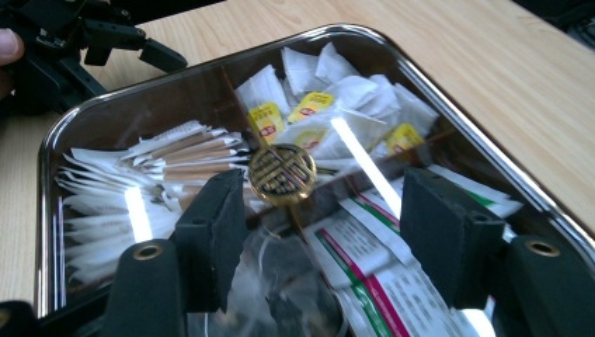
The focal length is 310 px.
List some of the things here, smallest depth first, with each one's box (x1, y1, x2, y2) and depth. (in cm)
white paper stick packet: [337, 263, 479, 337]; 14.7 cm
white paper stick packet: [305, 211, 397, 289]; 16.6 cm
white paper stick packet: [428, 164, 522, 218]; 16.9 cm
white tea bag: [275, 111, 335, 152]; 20.0 cm
white tea bag: [310, 110, 389, 160]; 20.7 cm
white tea bag: [358, 74, 401, 126]; 21.5 cm
white tea bag: [394, 84, 439, 138]; 21.7 cm
white tea bag: [323, 76, 379, 110]; 21.8 cm
white tea bag: [236, 65, 290, 115]; 23.5 cm
white tea bag: [282, 48, 328, 97]; 24.1 cm
white tea bag: [282, 79, 303, 111]; 24.4 cm
white tea bag: [316, 42, 359, 84]; 24.7 cm

